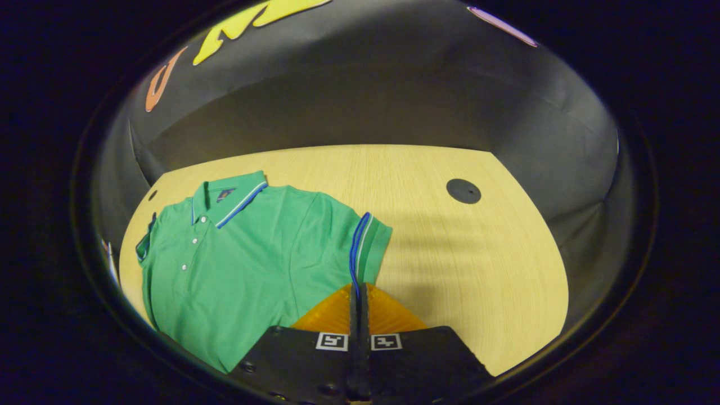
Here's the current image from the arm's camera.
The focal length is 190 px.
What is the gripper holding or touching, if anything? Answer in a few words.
The sleeve of a shirt
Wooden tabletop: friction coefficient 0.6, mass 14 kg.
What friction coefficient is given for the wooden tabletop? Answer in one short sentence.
The tabletop's friction coefficient is given as 0.6.
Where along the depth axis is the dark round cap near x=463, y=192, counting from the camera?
around 220 millimetres
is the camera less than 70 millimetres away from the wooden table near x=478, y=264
no
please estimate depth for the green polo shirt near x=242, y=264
around 155 millimetres
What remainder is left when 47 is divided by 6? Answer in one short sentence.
The remainder is 5.
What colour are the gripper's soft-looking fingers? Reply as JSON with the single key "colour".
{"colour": "orange"}
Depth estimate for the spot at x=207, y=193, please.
around 242 millimetres
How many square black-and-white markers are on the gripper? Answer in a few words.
Two markers
